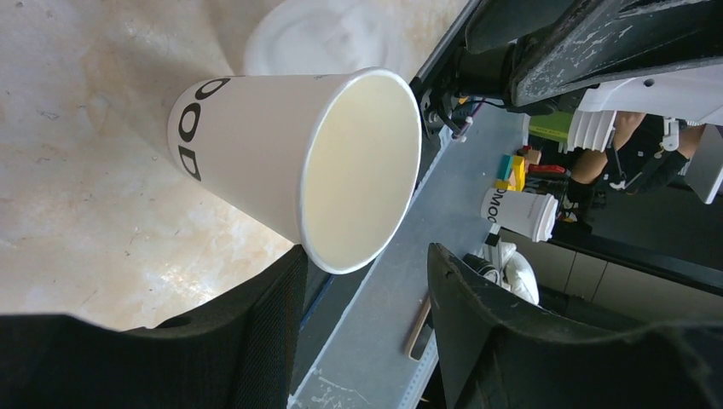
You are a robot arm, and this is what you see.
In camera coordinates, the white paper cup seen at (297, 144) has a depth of 0.126 metres.
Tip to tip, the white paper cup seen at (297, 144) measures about 0.109 metres.
